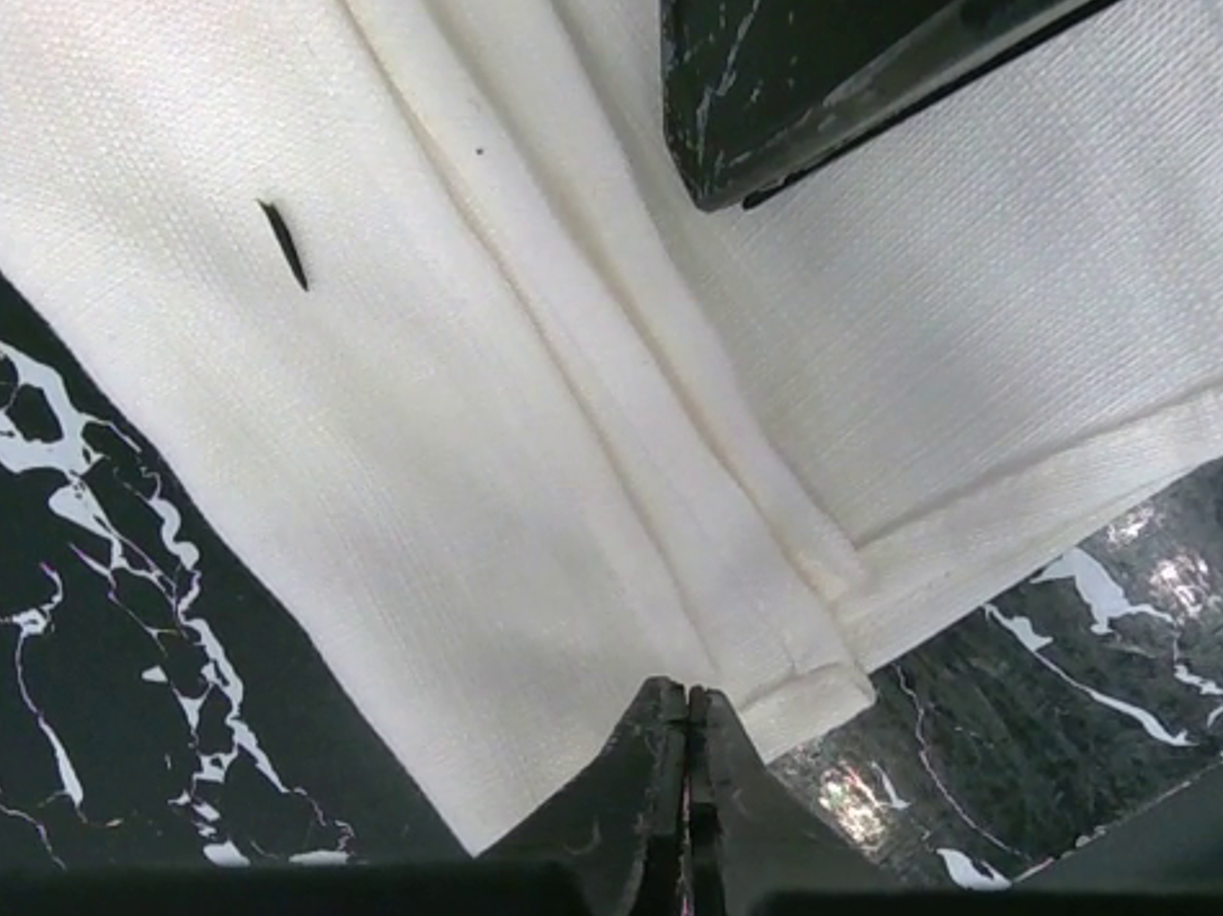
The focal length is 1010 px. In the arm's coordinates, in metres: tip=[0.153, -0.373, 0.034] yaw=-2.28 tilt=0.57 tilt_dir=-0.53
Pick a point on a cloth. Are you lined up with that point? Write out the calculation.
Cloth: pixel (568, 439)
Where the gripper would land: (705, 675)
Offset right in the image ≈ -0.022 m
Offset up in the image ≈ 0.036 m
Image right, in the arm's axes = (cos(yaw), sin(yaw)) = (cos(-2.28), sin(-2.28)) = (-0.651, -0.759)
Image up, in the arm's axes = (-sin(yaw), cos(yaw)) = (0.759, -0.651)
Move = offset right × image right + offset up × image up = -0.022 × (-0.651, -0.759) + 0.036 × (0.759, -0.651) = (0.042, -0.007) m
Goal = tip + move = (0.153, -0.373) + (0.042, -0.007) = (0.195, -0.380) m
Length of the move = √(0.042² + (-0.007)²) = 0.043 m
Lined up (within 0.02 m)? 0.043 ≥ 0.02, so no
